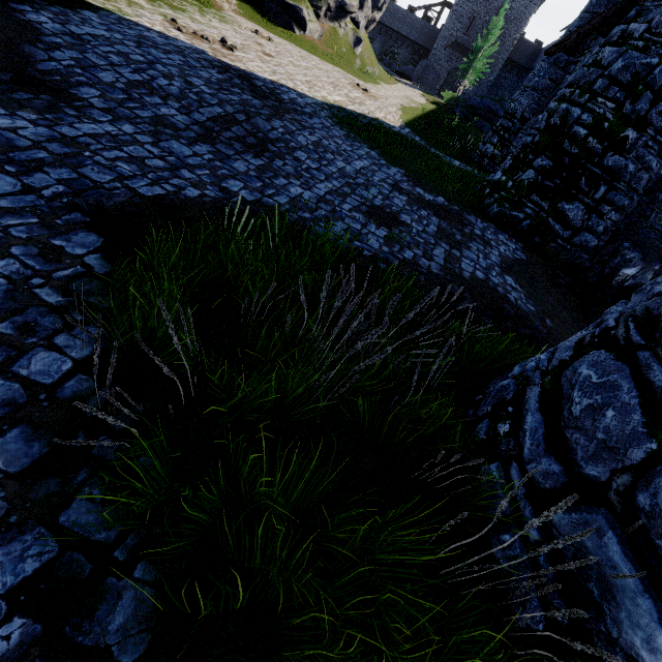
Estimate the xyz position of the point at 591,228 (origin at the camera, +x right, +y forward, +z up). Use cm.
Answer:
(790, 1005, 312)

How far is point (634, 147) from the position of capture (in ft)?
28.5

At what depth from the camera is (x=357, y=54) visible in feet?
85.6

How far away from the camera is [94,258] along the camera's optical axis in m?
3.22

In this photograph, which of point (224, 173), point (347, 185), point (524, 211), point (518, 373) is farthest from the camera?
point (524, 211)

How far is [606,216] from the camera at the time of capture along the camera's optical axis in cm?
988

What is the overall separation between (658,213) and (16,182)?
14278 mm

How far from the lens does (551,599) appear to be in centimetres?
226

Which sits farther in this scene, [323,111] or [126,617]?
[323,111]

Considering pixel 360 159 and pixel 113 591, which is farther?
pixel 360 159

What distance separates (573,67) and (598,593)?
18897 millimetres

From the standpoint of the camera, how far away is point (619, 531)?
6.86 ft

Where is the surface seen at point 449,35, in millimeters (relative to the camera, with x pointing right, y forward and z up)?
(16717, 46719, 41682)

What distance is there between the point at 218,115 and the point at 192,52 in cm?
348

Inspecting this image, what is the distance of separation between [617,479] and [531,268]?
8.20 metres

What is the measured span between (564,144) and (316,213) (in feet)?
27.2

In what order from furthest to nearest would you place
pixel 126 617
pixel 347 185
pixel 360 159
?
1. pixel 360 159
2. pixel 347 185
3. pixel 126 617

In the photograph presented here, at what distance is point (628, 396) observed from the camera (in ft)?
7.55

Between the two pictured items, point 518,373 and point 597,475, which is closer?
point 597,475

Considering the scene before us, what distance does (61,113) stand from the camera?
471cm

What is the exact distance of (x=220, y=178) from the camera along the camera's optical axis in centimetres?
539

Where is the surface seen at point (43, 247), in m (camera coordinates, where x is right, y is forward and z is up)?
(-2.60, 3.00, 0.75)

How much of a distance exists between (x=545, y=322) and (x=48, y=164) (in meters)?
8.45
